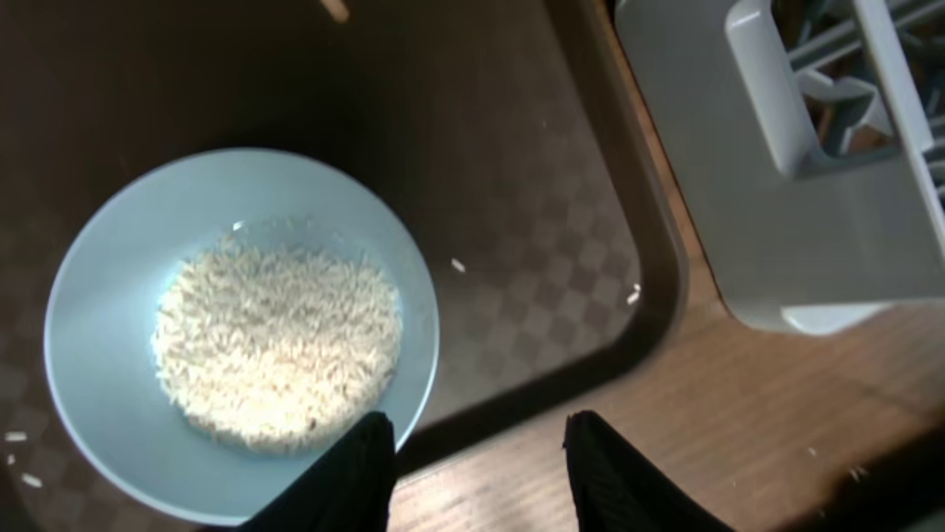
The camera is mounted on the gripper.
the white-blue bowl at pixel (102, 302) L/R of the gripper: left
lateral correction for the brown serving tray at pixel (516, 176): right
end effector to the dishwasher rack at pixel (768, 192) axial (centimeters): 10.2
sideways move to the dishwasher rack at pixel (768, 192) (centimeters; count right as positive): 11.0
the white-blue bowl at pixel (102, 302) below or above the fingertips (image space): above
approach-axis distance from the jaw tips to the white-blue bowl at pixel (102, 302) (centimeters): 6.5
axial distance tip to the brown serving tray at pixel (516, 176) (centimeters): 13.8
